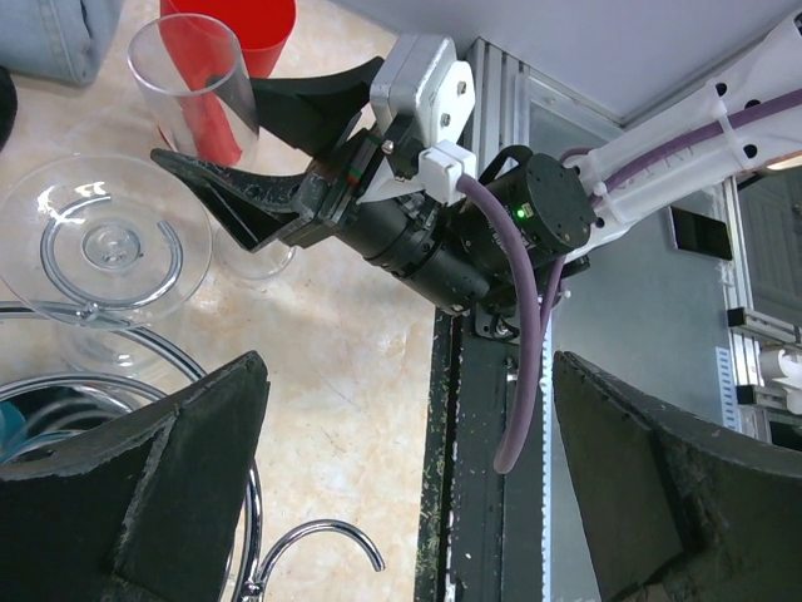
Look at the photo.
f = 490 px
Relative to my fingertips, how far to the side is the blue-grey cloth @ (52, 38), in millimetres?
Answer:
Left: 272 millimetres
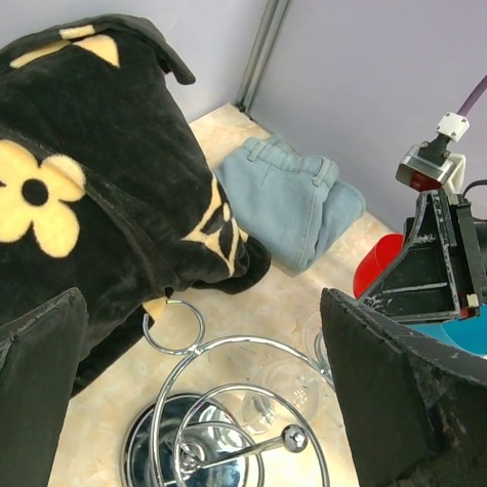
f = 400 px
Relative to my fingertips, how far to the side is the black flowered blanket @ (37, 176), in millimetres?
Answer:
Left: 146 millimetres
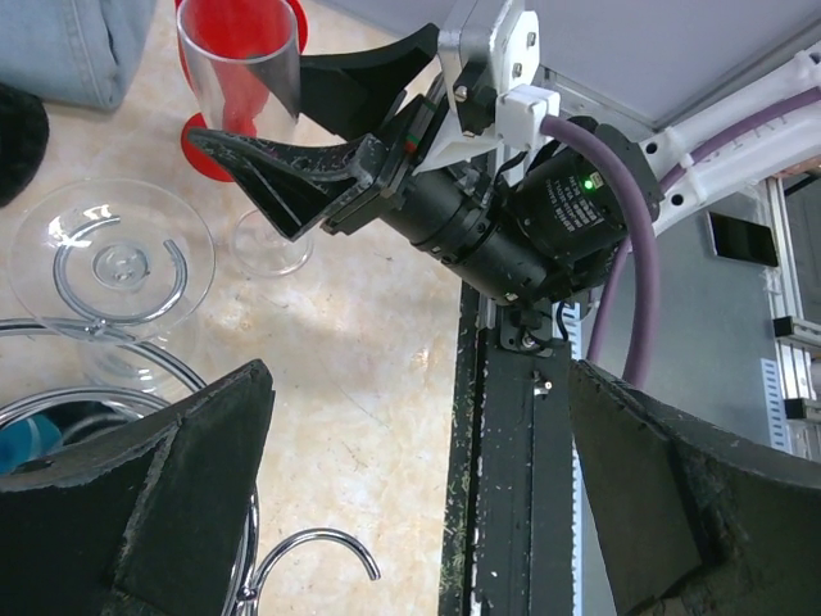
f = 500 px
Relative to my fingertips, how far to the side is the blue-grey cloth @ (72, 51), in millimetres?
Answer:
Left: 276 millimetres
